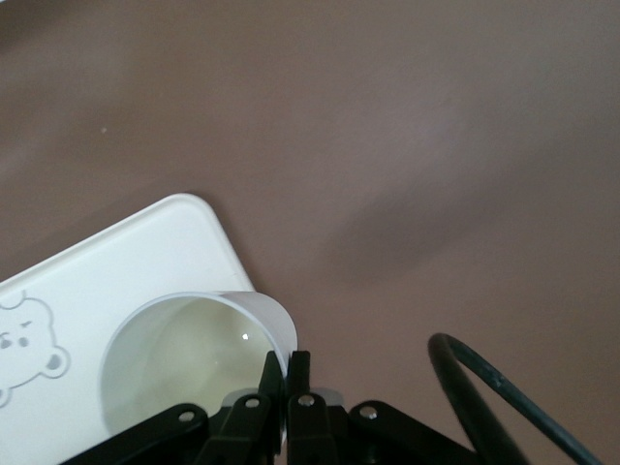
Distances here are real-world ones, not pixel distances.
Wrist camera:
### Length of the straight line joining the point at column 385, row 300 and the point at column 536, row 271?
~154 millimetres

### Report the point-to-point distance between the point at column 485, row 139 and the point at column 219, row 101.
It comes to 262 millimetres.

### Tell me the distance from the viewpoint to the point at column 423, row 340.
Estimated at 368 millimetres.

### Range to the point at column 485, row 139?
Somewhere near 367 millimetres.

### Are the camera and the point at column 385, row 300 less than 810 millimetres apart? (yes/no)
yes

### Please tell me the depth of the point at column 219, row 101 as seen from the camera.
The point at column 219, row 101 sits about 359 millimetres away.

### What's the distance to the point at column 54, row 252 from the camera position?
About 356 millimetres from the camera.

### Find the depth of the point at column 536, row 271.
That's 369 millimetres.

